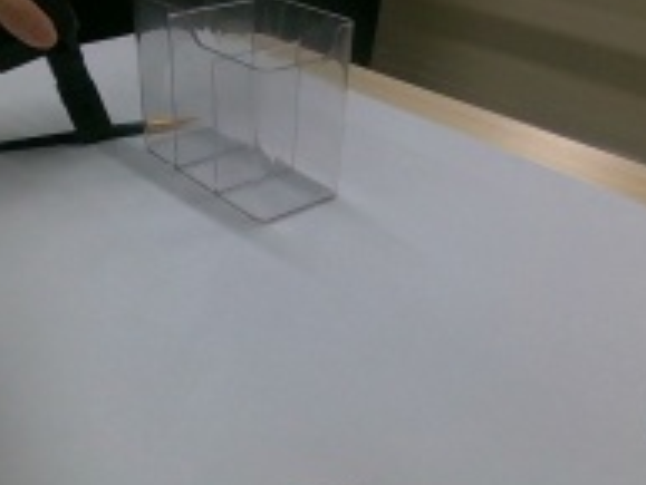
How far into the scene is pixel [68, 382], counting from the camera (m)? around 0.277 m
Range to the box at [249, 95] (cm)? around 35.9 cm
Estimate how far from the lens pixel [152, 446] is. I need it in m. around 0.253 m
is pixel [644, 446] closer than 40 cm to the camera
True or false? true
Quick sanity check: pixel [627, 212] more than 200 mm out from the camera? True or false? true
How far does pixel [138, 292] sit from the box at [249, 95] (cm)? around 11.1 cm
